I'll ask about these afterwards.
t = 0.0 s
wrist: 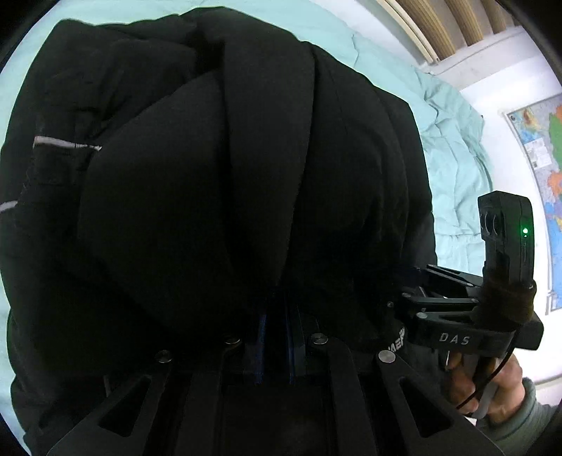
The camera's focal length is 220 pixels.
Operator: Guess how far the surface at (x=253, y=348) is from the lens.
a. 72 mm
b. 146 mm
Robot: a
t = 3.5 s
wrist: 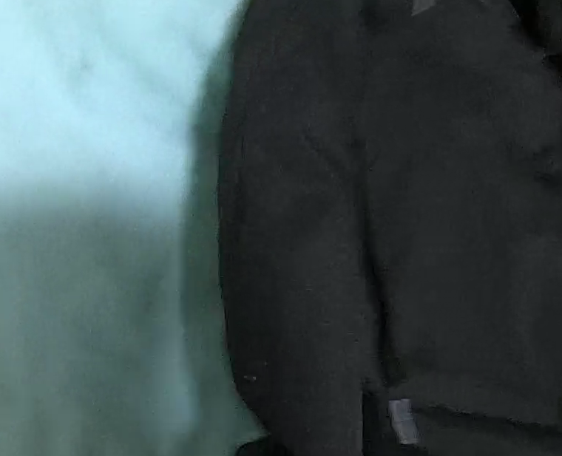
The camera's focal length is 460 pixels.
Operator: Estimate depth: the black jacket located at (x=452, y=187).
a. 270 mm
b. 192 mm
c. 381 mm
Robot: b
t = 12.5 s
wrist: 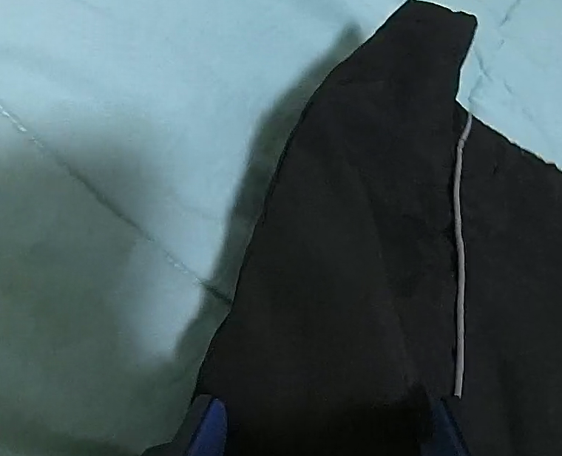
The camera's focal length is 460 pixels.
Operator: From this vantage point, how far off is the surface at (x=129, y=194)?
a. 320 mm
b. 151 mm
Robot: b
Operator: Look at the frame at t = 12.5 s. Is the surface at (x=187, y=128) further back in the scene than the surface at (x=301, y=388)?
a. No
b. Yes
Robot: b
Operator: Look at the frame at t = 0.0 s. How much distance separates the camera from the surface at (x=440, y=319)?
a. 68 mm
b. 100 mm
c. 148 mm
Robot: b
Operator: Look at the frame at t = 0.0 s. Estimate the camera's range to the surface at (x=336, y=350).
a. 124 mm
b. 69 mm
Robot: b
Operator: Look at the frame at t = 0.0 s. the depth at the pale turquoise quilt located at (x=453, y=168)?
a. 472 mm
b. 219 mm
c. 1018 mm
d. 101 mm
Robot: a
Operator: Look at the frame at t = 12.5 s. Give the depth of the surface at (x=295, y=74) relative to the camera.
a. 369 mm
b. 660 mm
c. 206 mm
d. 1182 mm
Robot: c
